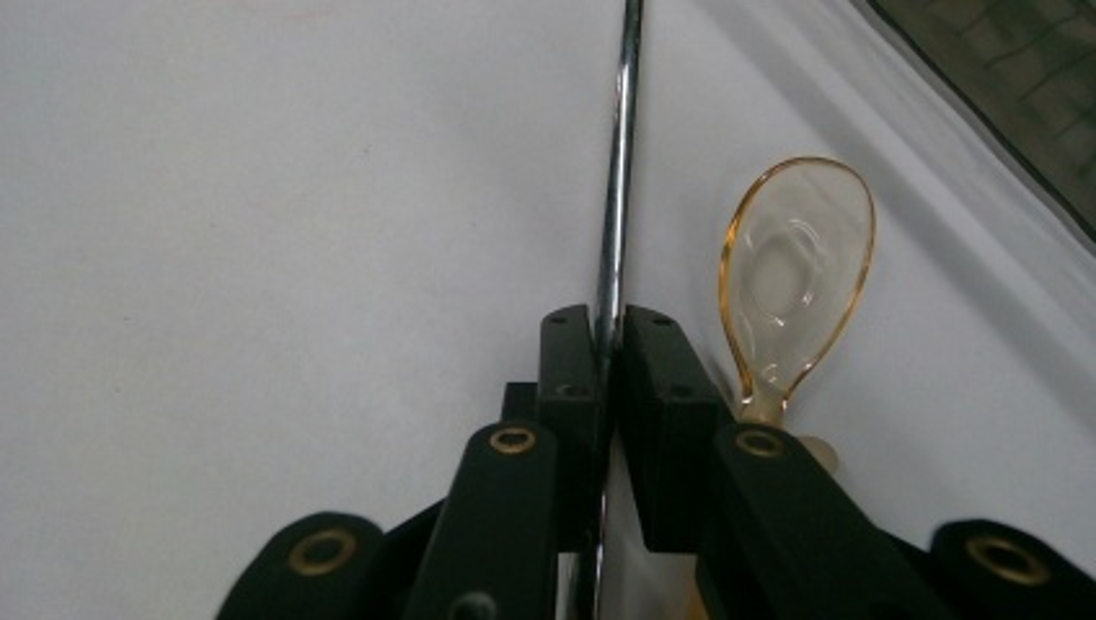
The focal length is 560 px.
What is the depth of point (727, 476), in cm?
6.3
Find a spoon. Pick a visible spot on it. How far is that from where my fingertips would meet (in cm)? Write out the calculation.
Where the fingertips would meet: pixel (592, 343), depth ≈ 11.2 cm
Spoon: pixel (800, 231), depth ≈ 11.8 cm
Forward = object depth - fingertip depth = 11.8 - 11.2 = 0.6 cm
Right of the fingertips ≈ 4.4 cm
Down from the fingertips ≈ -2.3 cm
Straight-line distance = √(forward² + right² + down²) = √(0.6² + 4.4² + (-2.3)²) = 5.0 cm
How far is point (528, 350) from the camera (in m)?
0.110
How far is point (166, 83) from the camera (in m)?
0.125
